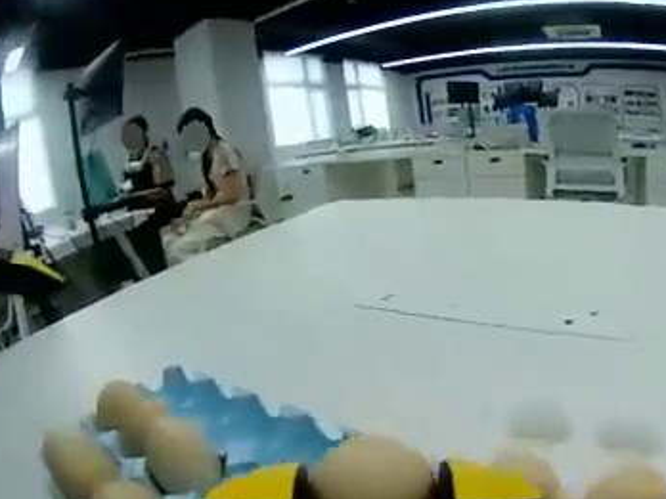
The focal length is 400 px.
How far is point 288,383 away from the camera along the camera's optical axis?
0.32m

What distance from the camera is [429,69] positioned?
5.94 m

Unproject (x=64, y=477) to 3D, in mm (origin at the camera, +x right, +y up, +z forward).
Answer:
(-155, -121, 160)

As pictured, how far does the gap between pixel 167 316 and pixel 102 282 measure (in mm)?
1726

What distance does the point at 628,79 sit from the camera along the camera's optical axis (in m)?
4.62

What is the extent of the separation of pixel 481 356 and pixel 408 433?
0.344 ft

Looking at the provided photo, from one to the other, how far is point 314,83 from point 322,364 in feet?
20.10

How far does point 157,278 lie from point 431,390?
585mm

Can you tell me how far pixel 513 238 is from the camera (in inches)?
23.32

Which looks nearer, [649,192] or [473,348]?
[473,348]

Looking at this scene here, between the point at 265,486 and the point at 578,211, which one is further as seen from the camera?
the point at 578,211

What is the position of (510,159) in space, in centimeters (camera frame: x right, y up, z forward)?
(108.0, 57.5, 228.0)

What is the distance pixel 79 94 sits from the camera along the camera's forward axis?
1.56 metres

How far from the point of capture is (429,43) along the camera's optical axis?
5.64 m

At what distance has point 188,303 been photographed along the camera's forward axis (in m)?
0.54

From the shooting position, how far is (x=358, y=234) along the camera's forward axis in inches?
29.58

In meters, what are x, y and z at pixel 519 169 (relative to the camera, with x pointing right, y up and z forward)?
(1.134, 0.513, 2.256)

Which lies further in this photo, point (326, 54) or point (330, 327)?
point (326, 54)

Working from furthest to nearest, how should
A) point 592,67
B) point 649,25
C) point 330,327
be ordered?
point 592,67 → point 649,25 → point 330,327

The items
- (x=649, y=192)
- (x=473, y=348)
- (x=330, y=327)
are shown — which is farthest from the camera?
(x=649, y=192)

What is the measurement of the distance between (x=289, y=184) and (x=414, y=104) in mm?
3660

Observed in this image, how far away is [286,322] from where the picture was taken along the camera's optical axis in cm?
43.1

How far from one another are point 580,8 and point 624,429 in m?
5.97
